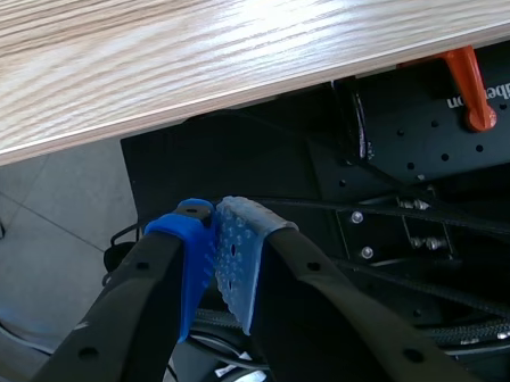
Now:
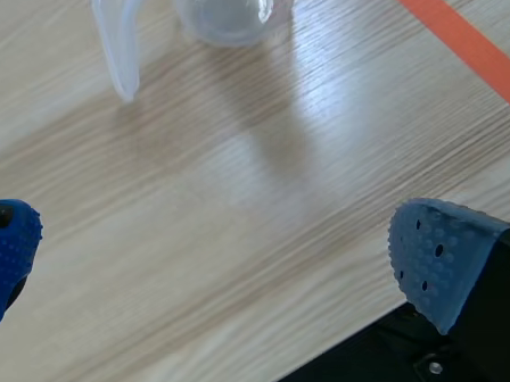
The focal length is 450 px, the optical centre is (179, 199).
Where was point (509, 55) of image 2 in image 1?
out of view
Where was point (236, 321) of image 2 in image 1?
[157, 25]
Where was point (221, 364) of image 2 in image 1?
[122, 71]
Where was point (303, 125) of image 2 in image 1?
out of view
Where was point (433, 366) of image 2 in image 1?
[354, 218]
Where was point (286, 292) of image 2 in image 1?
[232, 8]
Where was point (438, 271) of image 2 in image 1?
on the gripper
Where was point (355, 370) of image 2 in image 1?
[276, 203]
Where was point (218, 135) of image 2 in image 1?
out of view
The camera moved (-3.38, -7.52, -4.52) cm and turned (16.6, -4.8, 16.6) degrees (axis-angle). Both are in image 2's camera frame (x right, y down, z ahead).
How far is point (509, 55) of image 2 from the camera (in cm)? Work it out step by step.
Same point in image 1: out of view, so can't triangulate
Depth: about 24.7 cm
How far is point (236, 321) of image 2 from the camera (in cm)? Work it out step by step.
Same point in image 1: (157, 25)
Lens distortion: small
Corrected for the turn = (157, 25) rotated by (-16.6, 4.8, -16.6) degrees = (167, 169)
Parallax in y = 169 - 321 = -152 px
Pixels from centre = 169 - 199 = -30 px
Depth = (focal length * move down - pixels from centre * move ahead) / parallax = (450 * (-7.52) - (-30) * (-4.52)) / (-152) = (-3384 - 135.6) / (-152) = -3519.6 / (-152) = 23.2 cm
